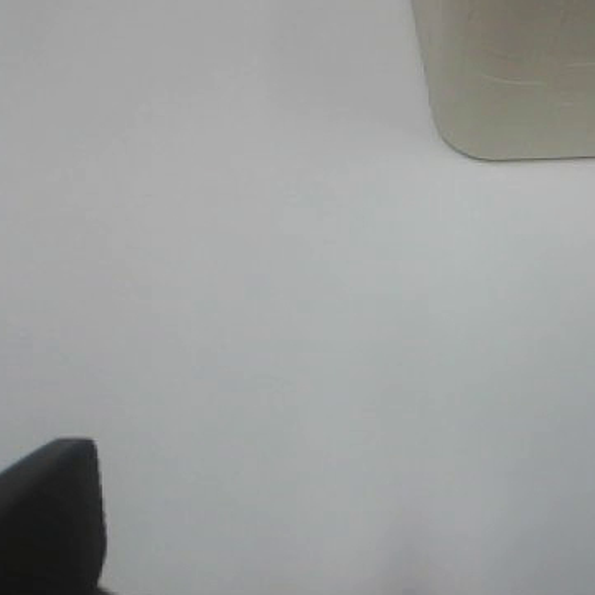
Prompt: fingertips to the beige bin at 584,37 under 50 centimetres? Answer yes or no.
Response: yes

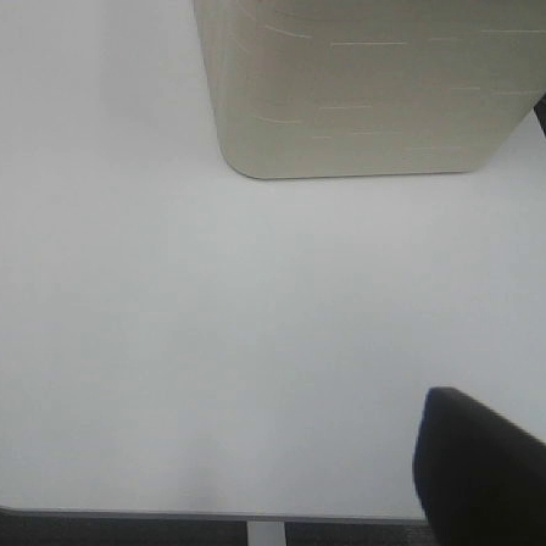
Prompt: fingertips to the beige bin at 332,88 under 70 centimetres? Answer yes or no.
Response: yes

